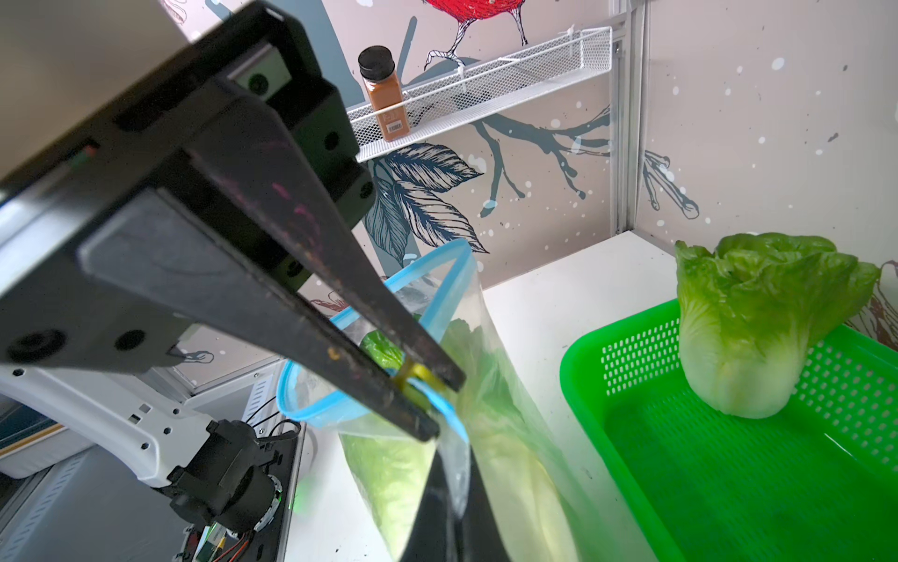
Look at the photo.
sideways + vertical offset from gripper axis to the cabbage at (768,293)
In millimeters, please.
278 millimeters right, then 48 millimeters down

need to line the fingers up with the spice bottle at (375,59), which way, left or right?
left

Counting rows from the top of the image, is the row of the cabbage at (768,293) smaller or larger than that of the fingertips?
smaller

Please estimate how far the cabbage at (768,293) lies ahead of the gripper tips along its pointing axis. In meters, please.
0.182 meters

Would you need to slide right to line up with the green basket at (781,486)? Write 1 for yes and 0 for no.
1

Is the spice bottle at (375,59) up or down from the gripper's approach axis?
up

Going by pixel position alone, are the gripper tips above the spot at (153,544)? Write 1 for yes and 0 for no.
1

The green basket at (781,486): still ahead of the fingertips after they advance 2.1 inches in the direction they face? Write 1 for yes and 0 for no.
1

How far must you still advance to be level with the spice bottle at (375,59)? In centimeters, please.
38.8 centimeters

